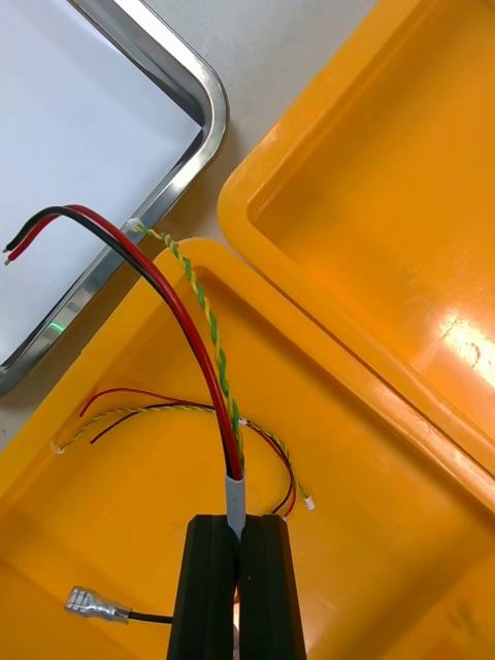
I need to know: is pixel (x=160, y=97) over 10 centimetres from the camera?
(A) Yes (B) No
(A) Yes
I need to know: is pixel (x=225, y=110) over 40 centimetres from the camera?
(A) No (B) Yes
(A) No
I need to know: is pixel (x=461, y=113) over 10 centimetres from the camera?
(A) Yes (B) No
(A) Yes
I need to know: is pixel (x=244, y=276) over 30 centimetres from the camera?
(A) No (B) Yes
(A) No
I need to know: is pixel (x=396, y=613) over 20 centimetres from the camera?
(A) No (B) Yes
(B) Yes
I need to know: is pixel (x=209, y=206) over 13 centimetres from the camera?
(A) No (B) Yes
(B) Yes
